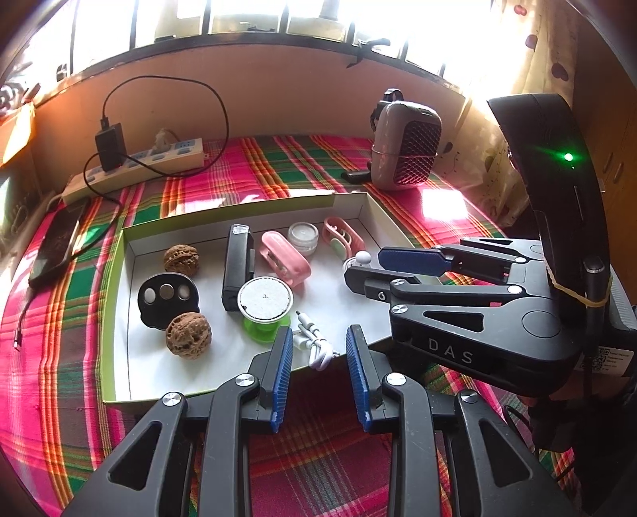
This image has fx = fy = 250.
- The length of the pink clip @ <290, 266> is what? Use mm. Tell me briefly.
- The real-world length of the pink clip @ <290, 266> comes to approximately 48 millimetres.
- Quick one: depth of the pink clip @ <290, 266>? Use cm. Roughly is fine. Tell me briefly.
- The distance between the lens and the pink clip @ <290, 266> is 18 centimetres.
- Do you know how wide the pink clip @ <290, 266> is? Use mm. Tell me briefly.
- A grasp on the pink clip @ <290, 266> requires a jaw opening of about 24 millimetres.
